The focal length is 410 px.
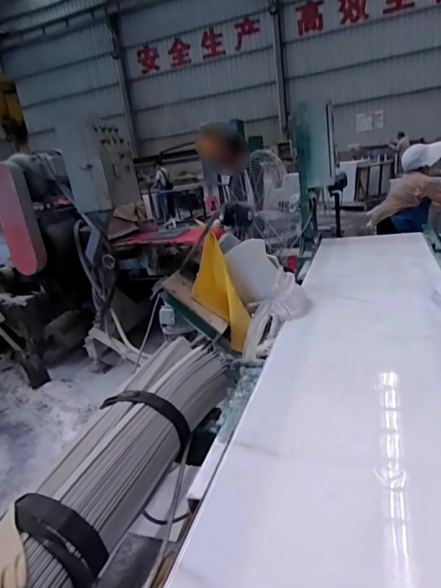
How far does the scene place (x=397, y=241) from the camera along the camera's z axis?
230.3 cm

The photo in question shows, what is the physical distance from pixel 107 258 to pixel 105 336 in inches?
19.24

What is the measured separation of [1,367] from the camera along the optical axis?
2.574 metres

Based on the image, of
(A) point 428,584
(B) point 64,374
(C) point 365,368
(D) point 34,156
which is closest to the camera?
(A) point 428,584

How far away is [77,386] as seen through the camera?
2.440 m

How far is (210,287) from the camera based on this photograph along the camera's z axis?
1.523 metres

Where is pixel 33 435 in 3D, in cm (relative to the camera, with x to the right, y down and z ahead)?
(-94.5, 71.3, 208.7)

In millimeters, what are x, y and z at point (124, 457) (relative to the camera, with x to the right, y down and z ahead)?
(-235, 400, 1015)

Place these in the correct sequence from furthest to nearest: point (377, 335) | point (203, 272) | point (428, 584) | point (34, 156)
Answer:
point (34, 156) → point (203, 272) → point (377, 335) → point (428, 584)

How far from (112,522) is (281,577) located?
45.0cm

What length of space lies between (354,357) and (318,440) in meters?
0.372

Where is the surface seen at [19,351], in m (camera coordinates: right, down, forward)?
(-1.184, 0.339, 2.438)

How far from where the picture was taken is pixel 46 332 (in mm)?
2594

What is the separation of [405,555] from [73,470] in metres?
0.721

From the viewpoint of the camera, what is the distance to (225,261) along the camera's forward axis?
5.019 feet

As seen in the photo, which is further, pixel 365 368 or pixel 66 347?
pixel 66 347

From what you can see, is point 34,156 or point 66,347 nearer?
point 34,156

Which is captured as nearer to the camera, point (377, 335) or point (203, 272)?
point (377, 335)

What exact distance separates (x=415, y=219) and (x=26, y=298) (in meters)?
2.513

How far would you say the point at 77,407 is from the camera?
2.237 m

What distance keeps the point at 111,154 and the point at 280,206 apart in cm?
99.4

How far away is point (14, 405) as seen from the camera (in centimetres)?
223.0

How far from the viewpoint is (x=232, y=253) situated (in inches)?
61.23
